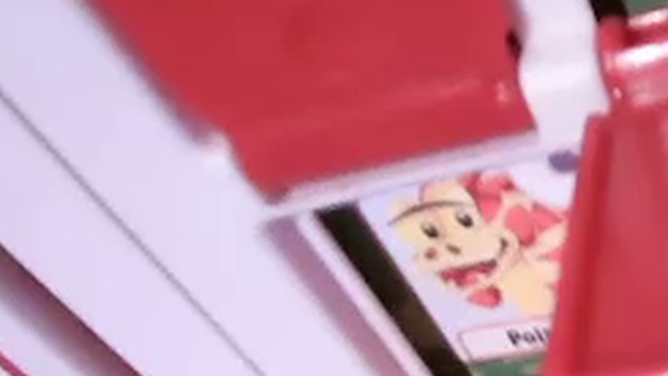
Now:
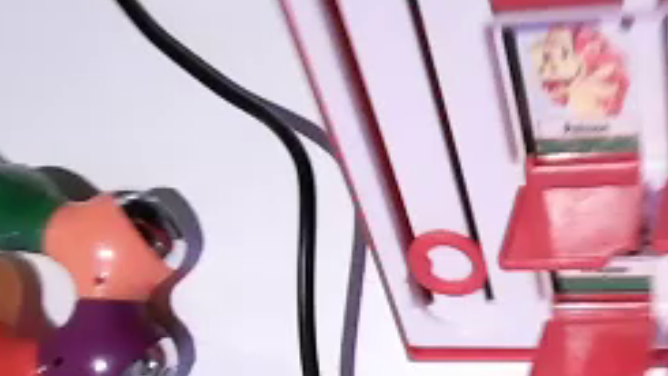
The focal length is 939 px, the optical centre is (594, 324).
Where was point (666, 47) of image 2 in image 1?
out of view
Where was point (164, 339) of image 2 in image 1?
out of view
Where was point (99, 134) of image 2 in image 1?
out of view
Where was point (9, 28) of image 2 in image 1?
out of view
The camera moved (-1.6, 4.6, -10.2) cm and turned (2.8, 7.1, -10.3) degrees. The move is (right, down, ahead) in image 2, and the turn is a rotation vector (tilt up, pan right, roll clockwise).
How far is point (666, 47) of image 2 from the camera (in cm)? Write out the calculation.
Match in image 1: out of view, so can't triangulate
Depth ≈ 18.3 cm
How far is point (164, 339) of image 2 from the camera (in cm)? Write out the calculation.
Match in image 1: out of view, so can't triangulate
Depth ≈ 26.0 cm
